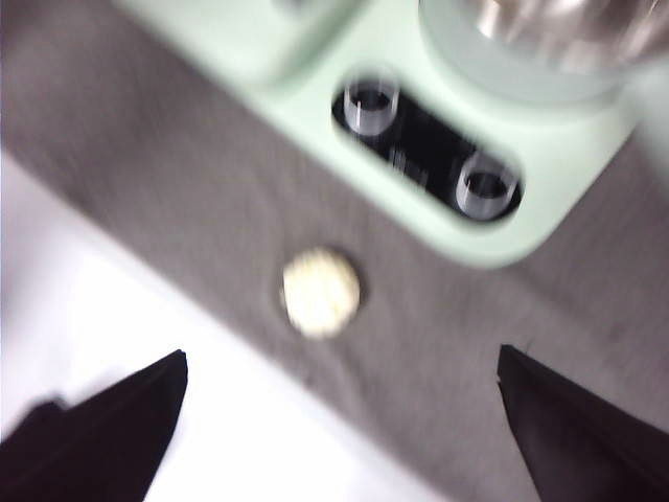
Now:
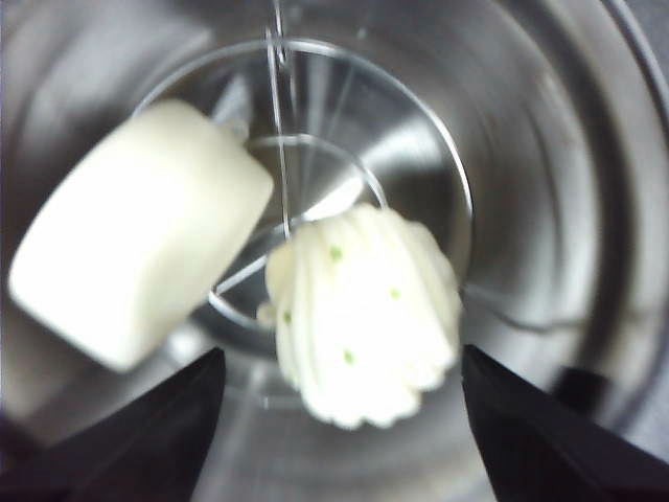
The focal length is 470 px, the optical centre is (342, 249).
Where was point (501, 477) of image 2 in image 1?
on the gripper
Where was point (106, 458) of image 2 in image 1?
on the gripper
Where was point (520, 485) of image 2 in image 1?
on the gripper
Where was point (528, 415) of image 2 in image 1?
on the gripper
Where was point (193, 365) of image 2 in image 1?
on the gripper
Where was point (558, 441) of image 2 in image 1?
on the gripper
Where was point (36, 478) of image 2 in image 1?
on the gripper
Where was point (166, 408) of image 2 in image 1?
on the gripper
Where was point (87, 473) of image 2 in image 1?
on the gripper
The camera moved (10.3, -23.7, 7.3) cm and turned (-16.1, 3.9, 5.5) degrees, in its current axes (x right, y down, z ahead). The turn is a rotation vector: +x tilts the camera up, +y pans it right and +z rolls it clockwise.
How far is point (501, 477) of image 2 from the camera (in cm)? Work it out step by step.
Same point in image 1: it moves with the camera, so can't triangulate
Estimated depth ≈ 9.9 cm
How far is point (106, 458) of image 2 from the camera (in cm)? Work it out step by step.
Same point in image 1: it moves with the camera, so can't triangulate
Estimated depth ≈ 7.4 cm
